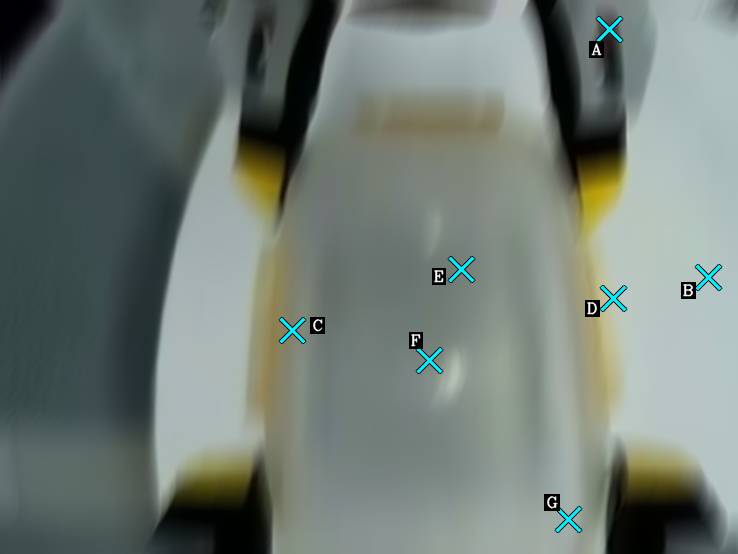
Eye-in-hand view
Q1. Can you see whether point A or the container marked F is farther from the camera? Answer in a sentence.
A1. From the camera's viewpoint, the farther of point A and the container marked F is the container marked F.

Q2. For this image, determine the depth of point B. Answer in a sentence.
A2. The image puts point B at a depth of 16.8 cm.

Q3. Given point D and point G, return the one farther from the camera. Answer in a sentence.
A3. As for point D and point G, the farther away is point D.

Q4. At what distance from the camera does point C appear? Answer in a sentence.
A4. The scene depth at point C is 12.2 cm.

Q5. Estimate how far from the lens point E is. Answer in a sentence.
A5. Point E lies at roughly 12.0 cm from the camera.

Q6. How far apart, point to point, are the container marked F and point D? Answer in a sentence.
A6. Going straight from the container marked F to point D covers 13.1 cm.

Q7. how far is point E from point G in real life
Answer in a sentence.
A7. The Euclidean distance from point G to point E measures 9.3 cm.

